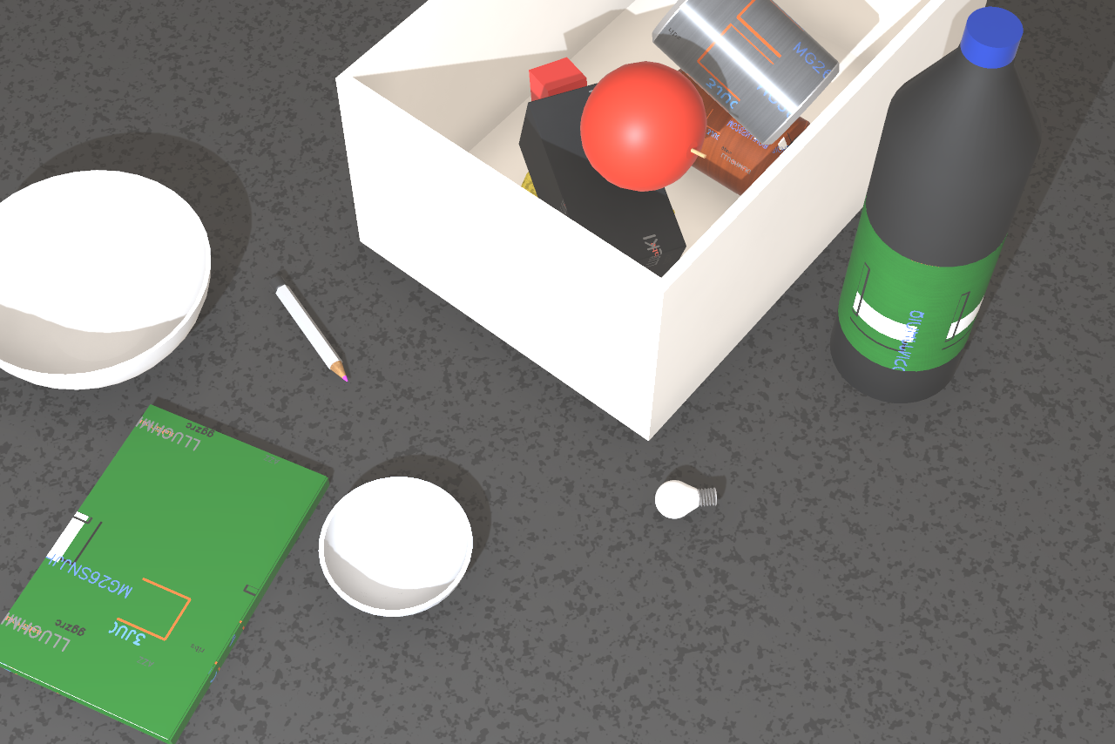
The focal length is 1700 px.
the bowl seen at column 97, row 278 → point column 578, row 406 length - 35.1 cm.
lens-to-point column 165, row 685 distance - 102.2 cm.
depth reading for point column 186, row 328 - 111.1 cm.
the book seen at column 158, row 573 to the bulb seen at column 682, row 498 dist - 33.1 cm.
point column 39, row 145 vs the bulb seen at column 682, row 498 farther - Point column 39, row 145.
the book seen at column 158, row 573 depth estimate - 106.2 cm.
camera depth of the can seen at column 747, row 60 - 111.2 cm.
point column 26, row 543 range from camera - 108.5 cm.
